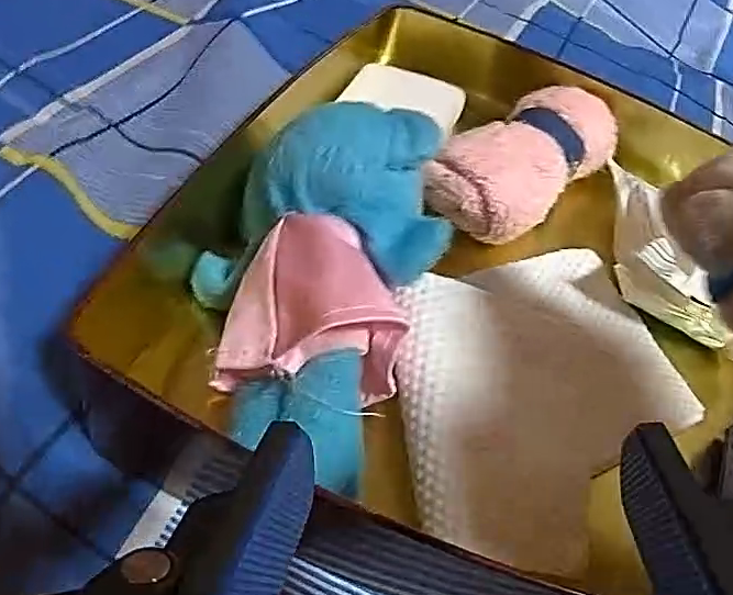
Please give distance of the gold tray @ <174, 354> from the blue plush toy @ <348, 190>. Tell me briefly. About 8.3 cm.
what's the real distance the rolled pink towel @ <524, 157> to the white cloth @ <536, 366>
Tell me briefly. About 9.5 cm, straight-line.
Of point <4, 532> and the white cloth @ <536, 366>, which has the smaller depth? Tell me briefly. Looks like point <4, 532>.
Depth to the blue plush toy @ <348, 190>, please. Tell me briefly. About 22.3 cm from the camera.
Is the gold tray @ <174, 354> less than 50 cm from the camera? Yes
